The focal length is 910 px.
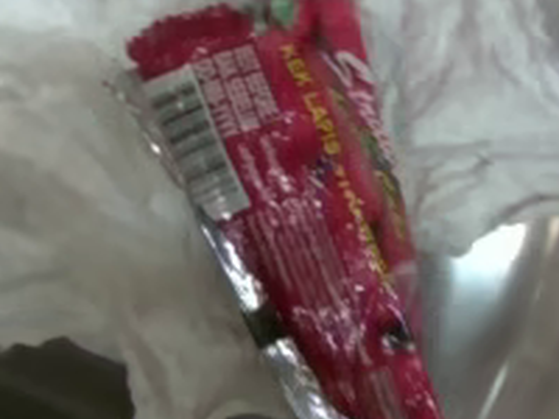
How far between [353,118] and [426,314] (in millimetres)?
60

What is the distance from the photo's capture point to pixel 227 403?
21.6cm

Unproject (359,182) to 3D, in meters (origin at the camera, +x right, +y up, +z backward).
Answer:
(0.017, 0.005, -0.196)

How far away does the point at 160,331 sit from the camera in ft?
0.700

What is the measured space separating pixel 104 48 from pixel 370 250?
0.074 metres

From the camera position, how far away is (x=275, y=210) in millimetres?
193

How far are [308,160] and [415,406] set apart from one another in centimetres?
5.8

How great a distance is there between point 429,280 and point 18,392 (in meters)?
0.112

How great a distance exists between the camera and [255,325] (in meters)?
0.195

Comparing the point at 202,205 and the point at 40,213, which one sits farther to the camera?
the point at 40,213

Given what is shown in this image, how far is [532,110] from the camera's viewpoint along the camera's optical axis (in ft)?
0.669

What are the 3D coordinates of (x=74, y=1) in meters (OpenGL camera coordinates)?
(-0.046, 0.047, -0.208)

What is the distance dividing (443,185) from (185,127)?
0.204 feet

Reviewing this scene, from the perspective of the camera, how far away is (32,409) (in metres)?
0.238

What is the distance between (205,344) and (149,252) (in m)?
0.025

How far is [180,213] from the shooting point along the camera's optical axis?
21.1 cm

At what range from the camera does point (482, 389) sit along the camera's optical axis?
0.236 metres

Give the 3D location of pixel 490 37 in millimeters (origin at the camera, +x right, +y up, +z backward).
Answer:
(46, 37, -203)

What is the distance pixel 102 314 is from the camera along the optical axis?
0.721ft
